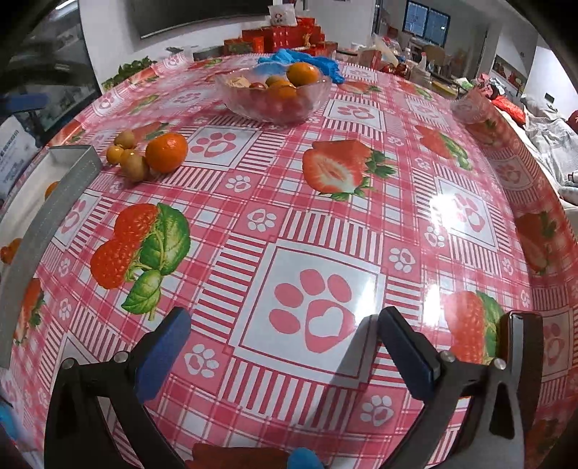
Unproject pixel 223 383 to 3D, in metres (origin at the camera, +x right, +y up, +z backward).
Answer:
(-0.031, -0.070, -0.096)

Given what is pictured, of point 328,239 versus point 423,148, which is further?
point 423,148

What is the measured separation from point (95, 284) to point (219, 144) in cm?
16.7

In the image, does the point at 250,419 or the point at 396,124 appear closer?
the point at 250,419

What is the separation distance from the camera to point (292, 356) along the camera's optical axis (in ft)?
0.34

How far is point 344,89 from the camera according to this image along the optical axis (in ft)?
0.93

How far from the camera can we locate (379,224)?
0.479 ft

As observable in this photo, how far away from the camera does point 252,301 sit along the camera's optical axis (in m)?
0.12

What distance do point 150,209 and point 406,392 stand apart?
21.7 centimetres

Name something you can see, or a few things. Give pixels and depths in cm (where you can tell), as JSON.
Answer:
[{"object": "grey tray", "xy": [54, 202]}, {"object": "kiwi", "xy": [134, 167], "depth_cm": 15.5}, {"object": "tablecloth", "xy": [325, 217], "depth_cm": 14.8}, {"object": "blue plastic bag", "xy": [299, 56], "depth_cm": 33.1}]

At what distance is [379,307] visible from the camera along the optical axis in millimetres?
116

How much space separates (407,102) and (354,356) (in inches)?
15.70

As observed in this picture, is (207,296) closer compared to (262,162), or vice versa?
(207,296)

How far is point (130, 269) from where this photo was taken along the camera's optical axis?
0.417 feet

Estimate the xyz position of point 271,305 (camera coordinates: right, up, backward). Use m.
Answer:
(-0.006, -0.032, -0.118)

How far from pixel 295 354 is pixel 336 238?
0.247ft

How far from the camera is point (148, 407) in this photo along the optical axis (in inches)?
3.29

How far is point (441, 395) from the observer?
0.04 metres
